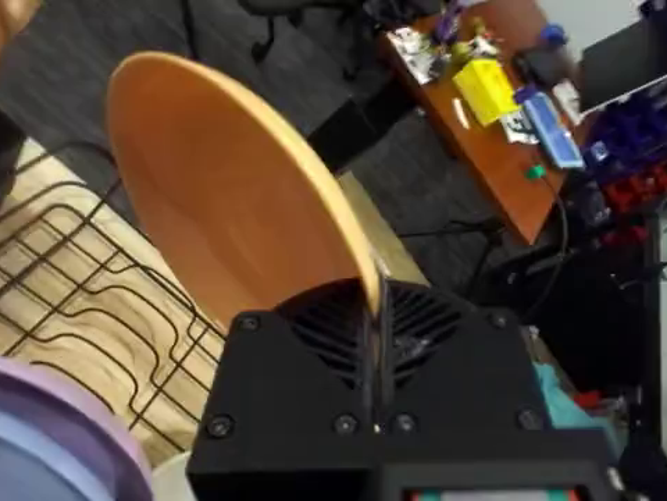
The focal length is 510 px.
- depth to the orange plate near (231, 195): 23 centimeters
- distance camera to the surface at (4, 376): 27 centimeters
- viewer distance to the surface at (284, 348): 16 centimeters
